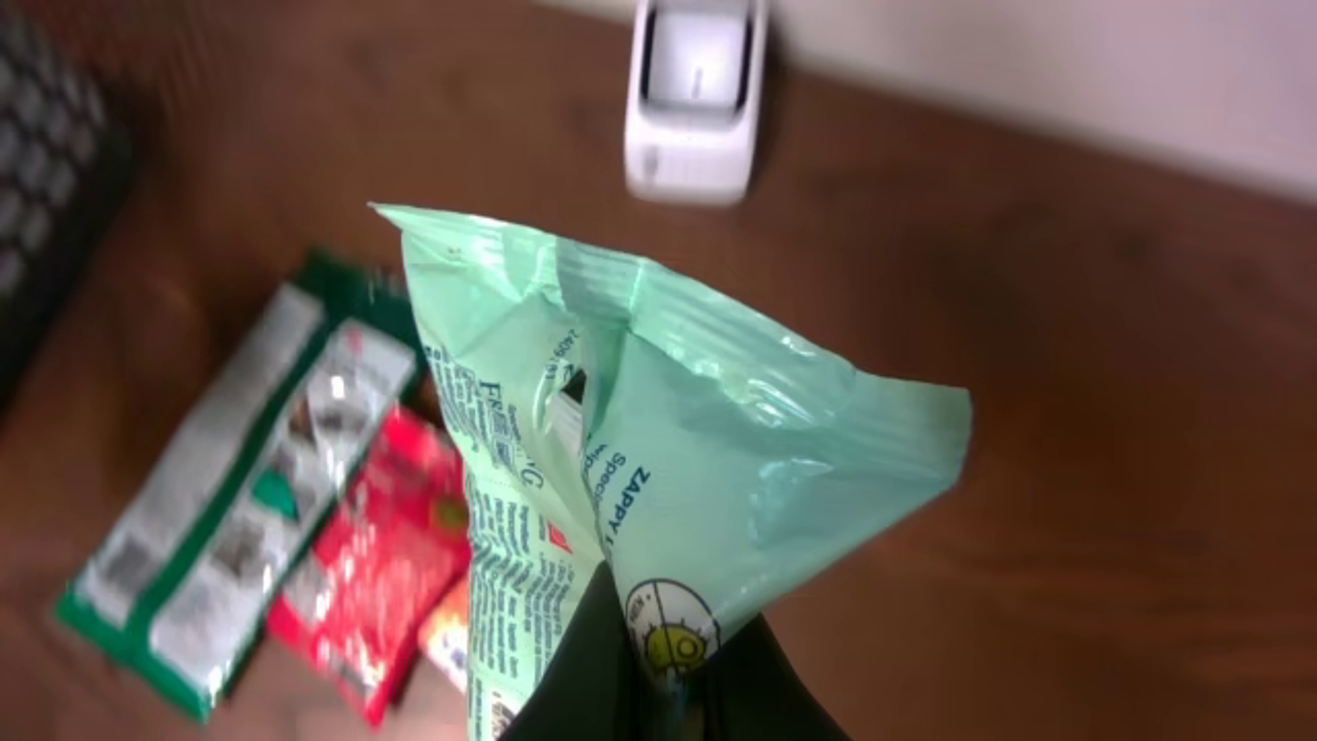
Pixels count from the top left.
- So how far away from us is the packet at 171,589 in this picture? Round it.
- Approx. 43 centimeters.
